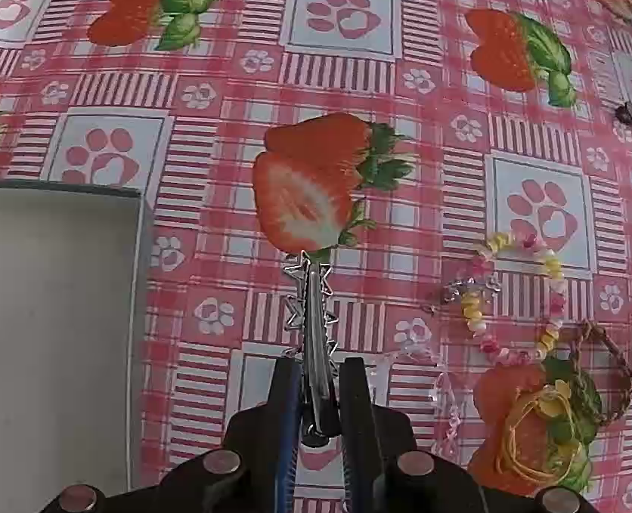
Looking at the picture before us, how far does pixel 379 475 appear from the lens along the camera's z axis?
7.9cm

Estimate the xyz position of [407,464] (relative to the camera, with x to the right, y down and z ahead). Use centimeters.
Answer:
(1.7, 3.8, 7.8)

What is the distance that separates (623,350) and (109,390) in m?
0.288

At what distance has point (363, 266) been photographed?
0.774 ft

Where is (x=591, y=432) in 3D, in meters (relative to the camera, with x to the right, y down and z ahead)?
(0.158, 0.102, 0.221)

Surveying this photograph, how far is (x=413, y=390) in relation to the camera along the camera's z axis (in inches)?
8.77

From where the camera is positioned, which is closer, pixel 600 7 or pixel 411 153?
pixel 411 153

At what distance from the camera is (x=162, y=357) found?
0.218 meters

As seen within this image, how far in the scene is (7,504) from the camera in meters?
0.180

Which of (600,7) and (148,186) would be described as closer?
(148,186)

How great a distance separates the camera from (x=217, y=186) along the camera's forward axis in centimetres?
24.2

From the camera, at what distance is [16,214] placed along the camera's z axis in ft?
0.691

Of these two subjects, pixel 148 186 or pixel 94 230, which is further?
pixel 148 186

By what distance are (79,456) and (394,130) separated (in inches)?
9.56

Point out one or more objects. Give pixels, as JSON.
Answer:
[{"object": "yellow string band", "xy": [536, 431]}, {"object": "silver zigzag hair clip", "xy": [313, 310]}, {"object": "braided cord bracelet", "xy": [604, 371]}, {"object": "pastel bead bracelet", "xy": [513, 295]}]

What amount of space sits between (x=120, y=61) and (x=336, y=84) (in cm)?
13.6

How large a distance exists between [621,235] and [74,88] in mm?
360

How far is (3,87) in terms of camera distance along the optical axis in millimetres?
250
